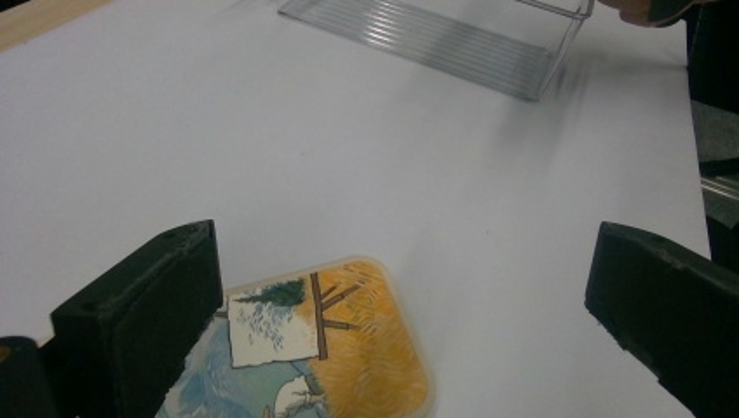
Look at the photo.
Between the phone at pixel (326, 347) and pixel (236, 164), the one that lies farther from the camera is pixel (236, 164).
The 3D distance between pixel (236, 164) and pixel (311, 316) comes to 12 cm.
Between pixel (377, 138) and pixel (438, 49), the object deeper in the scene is pixel (438, 49).
